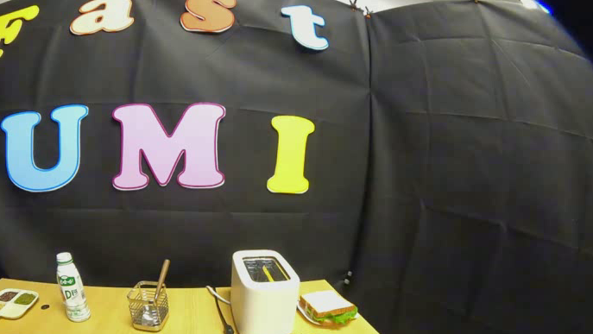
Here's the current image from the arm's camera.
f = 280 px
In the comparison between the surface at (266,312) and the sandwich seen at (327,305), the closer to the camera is the surface at (266,312).
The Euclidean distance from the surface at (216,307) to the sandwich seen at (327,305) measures 11.6 inches.
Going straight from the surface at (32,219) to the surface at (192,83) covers 30.4 inches.
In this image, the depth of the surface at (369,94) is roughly 48.7 inches.
